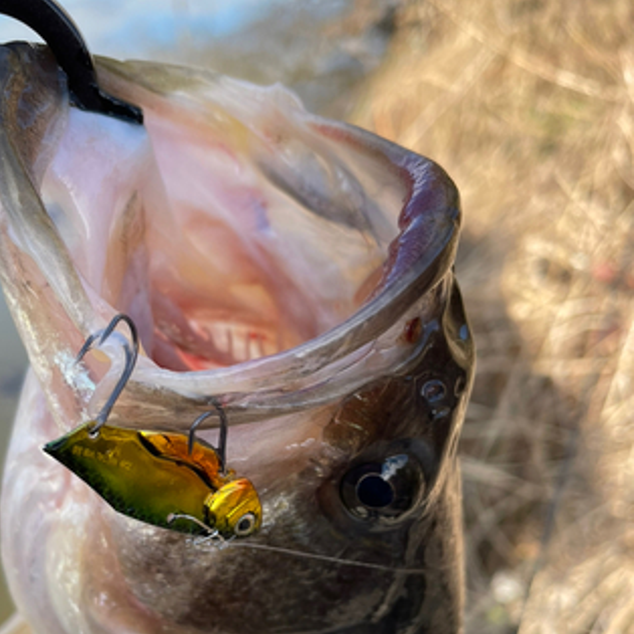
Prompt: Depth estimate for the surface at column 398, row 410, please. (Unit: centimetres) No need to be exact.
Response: 22

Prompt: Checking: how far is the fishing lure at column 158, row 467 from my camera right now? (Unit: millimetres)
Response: 182

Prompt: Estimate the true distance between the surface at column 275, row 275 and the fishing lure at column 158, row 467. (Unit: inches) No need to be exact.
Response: 4

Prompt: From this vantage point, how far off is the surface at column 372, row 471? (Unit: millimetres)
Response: 229

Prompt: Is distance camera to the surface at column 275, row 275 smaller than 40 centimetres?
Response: yes

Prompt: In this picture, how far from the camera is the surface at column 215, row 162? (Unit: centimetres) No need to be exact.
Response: 26

